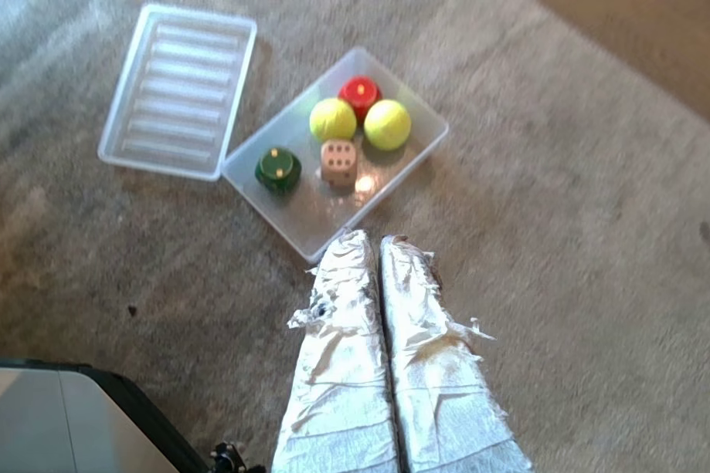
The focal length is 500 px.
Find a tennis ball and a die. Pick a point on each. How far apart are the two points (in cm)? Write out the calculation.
Tennis ball: at (386, 120), depth ~ 67.4 cm
Die: at (338, 153), depth ~ 67.5 cm
Gap in the image plane ~ 7.9 cm
Depth gap = 67.5 - 67.4 = 0.1 cm
Total distance = sqrt(gap in the image plane**2 + depth gap**2) = sqrt(7.9**2 + 0.1**2) = 7.9 cm
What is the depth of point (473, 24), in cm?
77.7
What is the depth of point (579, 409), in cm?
66.0
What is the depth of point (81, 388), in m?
0.42
